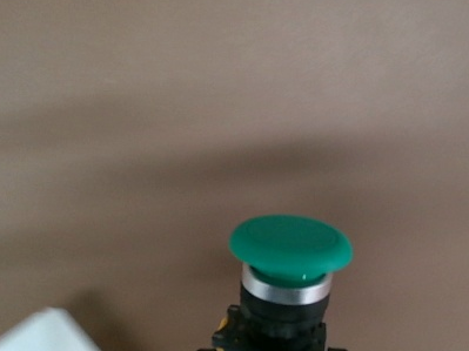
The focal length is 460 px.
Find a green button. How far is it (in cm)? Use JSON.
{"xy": [292, 250], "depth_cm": 14.3}
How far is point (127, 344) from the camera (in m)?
0.421
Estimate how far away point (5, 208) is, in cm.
39.3
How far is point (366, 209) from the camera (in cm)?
38.2
